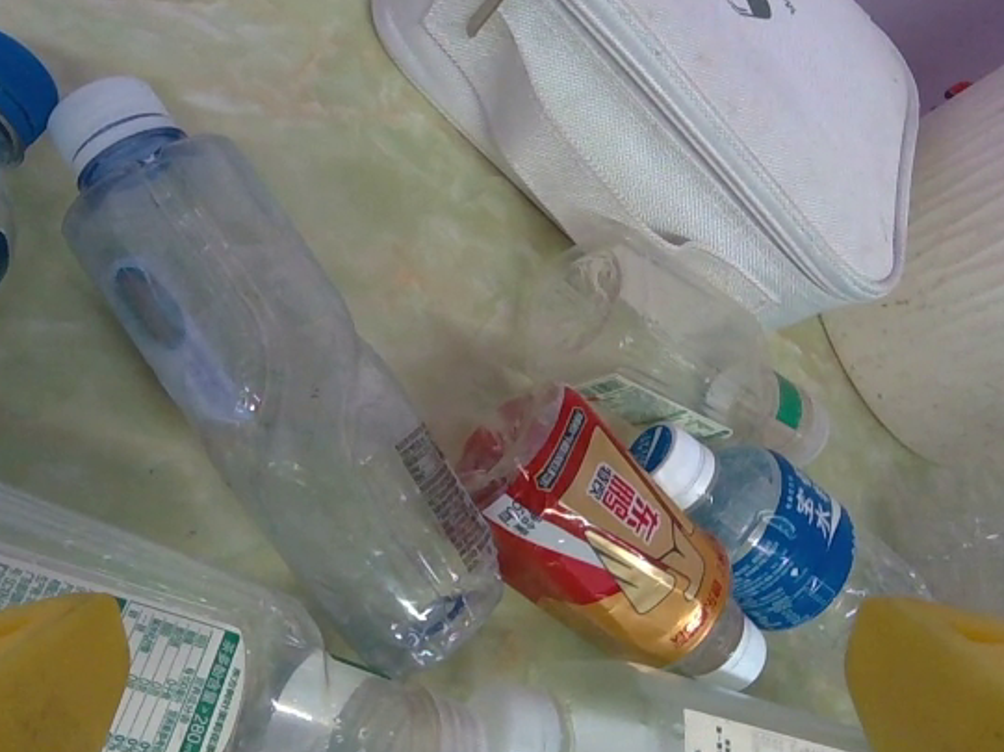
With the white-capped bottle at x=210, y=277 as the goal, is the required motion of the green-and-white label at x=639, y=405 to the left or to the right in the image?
left

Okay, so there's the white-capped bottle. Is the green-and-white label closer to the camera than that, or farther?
farther

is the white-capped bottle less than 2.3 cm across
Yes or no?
No

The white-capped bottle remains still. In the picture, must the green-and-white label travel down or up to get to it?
up

